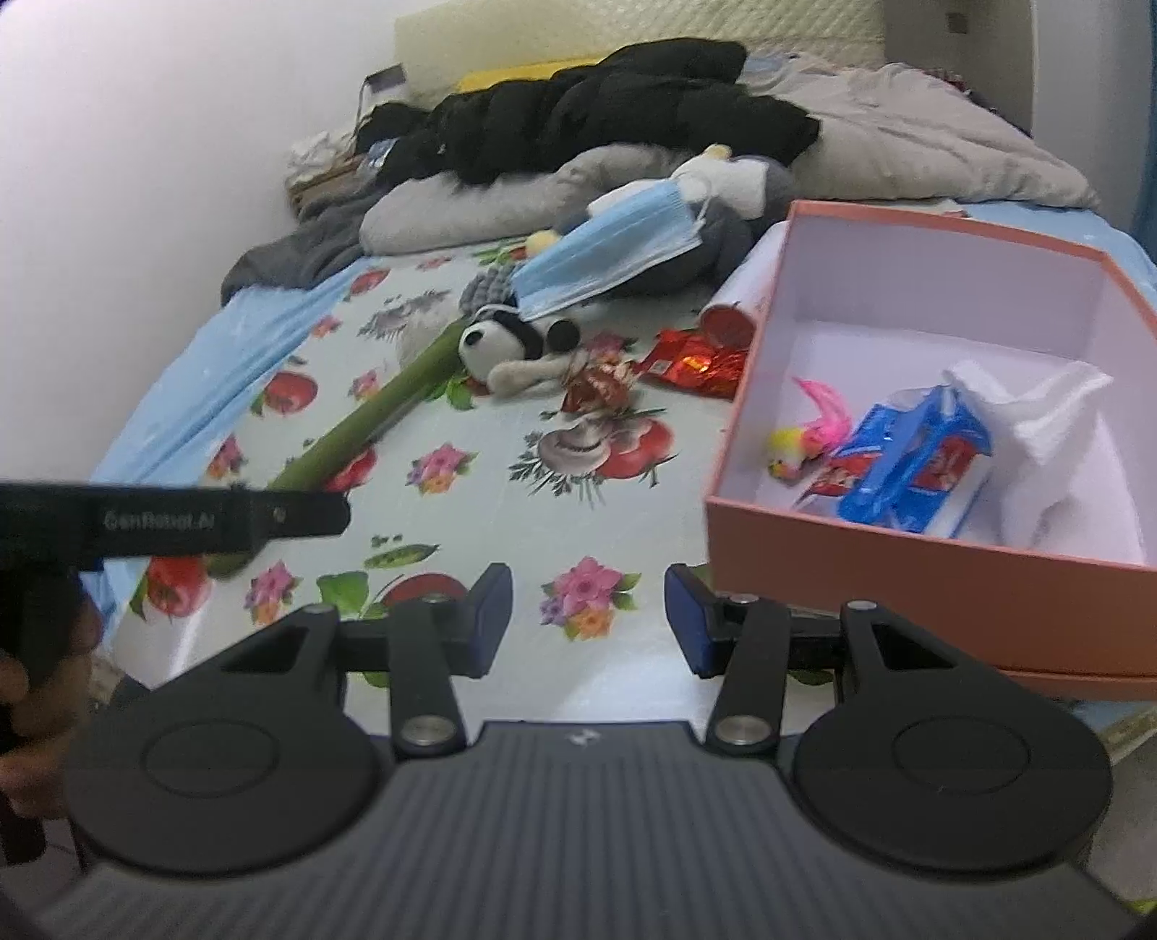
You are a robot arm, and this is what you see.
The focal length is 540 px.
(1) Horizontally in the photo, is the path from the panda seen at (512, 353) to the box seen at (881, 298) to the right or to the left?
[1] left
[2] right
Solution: 2
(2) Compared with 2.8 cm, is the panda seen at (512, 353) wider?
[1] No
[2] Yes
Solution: 2
